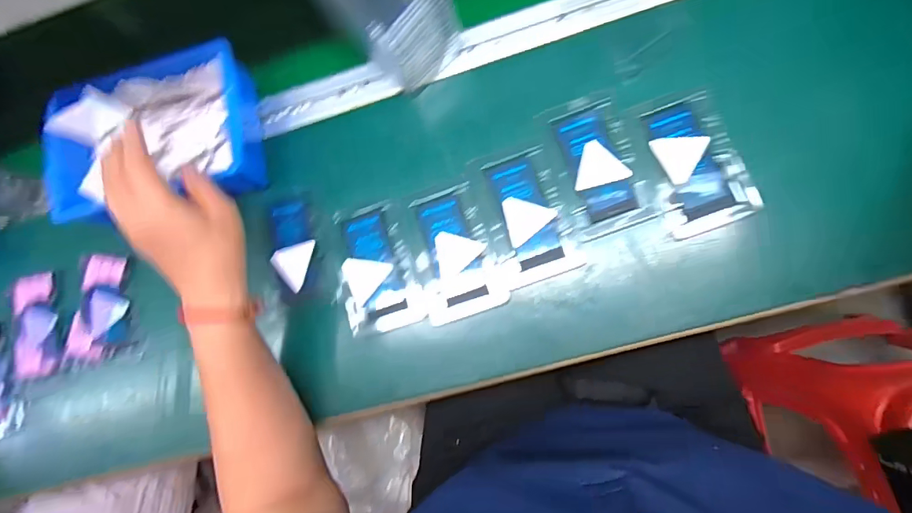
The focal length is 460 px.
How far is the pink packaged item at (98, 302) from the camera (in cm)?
48.3
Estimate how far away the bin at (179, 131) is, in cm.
46.0
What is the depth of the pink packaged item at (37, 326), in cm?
49.3
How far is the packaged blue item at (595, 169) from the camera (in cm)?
42.0
